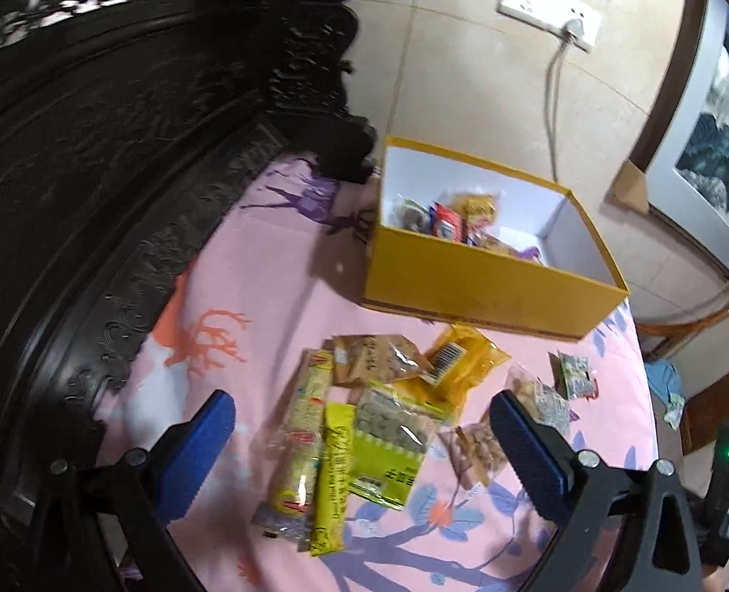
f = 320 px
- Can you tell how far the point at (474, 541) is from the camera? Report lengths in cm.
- Close to 21.7 cm.
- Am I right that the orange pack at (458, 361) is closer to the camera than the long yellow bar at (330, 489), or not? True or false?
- False
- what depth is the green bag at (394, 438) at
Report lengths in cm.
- Estimated at 25.9 cm.
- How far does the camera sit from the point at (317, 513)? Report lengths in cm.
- It's about 20.6 cm away.
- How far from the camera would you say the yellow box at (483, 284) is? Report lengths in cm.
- Somewhere near 31.1 cm.
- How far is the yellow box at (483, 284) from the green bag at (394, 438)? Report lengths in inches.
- Around 7.0 in.
